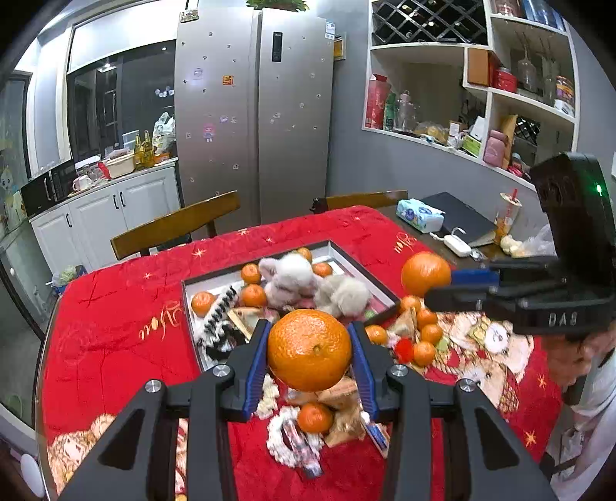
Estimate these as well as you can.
The distance from the camera to the spot at pixel (x=421, y=278) is 151mm.
Measured from the camera, the big orange at pixel (x=310, y=349) is 94mm away.
The distance between the lens and the tissue pack at pixel (x=419, y=214) is 658mm.
Comparing how far the fridge at pixel (x=254, y=116) and the spot at pixel (x=196, y=98) are from the camera, the nearer is the spot at pixel (x=196, y=98).
The nearer to the camera, of the spot at pixel (x=121, y=338) and the spot at pixel (x=350, y=400), is the spot at pixel (x=350, y=400).
The depth of the spot at pixel (x=382, y=418) is 65mm.
